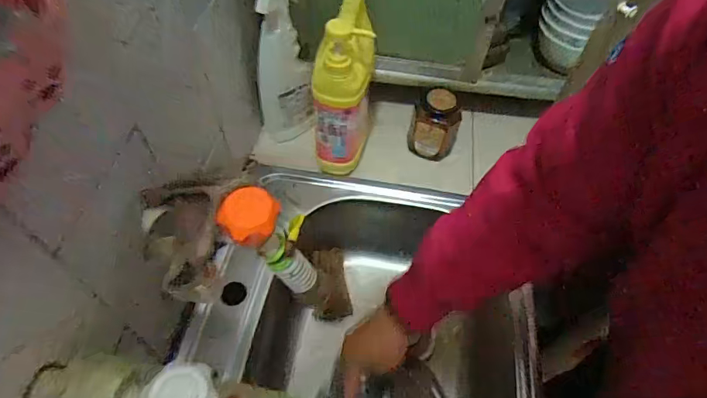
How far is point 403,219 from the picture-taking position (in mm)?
676

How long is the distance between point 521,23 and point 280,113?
39.8 centimetres

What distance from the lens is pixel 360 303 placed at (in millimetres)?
706

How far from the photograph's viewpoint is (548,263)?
427mm

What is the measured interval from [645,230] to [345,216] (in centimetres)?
38.9

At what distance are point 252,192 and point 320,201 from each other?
0.297 m

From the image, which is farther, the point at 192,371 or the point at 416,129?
the point at 416,129

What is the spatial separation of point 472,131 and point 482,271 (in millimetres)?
491

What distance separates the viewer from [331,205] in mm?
638

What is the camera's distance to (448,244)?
1.443 ft

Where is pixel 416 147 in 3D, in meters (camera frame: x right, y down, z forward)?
(0.098, -0.079, 0.666)

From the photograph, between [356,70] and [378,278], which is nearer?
[356,70]

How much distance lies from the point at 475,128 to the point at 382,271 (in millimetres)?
368

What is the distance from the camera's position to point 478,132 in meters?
0.882

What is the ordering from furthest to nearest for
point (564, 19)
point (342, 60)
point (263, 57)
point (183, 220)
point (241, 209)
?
point (564, 19), point (263, 57), point (342, 60), point (183, 220), point (241, 209)

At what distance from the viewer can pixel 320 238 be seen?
26.47 inches

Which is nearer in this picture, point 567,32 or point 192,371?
point 192,371

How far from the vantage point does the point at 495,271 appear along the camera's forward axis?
44.6 centimetres

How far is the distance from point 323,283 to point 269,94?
29.5 cm

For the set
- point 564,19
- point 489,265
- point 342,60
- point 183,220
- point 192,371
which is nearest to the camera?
point 192,371

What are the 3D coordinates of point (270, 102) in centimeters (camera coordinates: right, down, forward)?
(-11.7, -13.7, 62.4)

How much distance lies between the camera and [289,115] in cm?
65.5

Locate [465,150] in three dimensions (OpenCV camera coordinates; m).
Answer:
(0.238, -0.102, 0.909)
